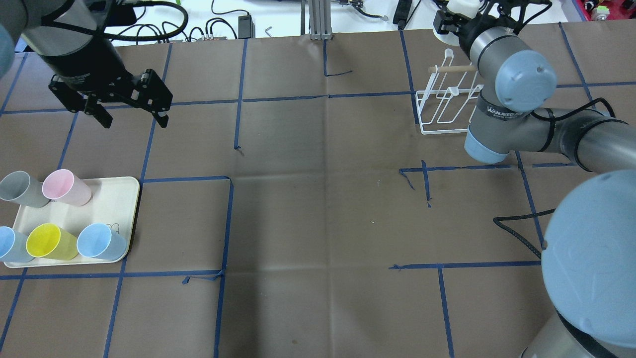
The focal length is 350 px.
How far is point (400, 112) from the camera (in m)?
0.948
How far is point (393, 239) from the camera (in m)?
0.805
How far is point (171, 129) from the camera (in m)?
0.974
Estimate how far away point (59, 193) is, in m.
0.852
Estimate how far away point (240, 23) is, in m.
1.215
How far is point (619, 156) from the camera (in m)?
0.430
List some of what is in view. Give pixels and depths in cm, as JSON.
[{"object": "black power adapter", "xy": [246, 29], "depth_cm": 119.3}, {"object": "pink cup", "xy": [58, 185], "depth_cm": 86.0}, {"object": "yellow cup", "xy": [46, 240], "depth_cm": 80.6}, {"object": "grey cup", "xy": [17, 187], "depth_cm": 86.1}, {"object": "aluminium frame post", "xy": [319, 11], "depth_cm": 97.5}]
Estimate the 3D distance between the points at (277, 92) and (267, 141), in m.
0.160
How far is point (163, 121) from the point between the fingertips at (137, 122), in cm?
5.1
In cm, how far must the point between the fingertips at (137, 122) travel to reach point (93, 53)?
16.3
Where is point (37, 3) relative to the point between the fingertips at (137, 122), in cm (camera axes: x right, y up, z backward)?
1.9, 8.0, 22.1
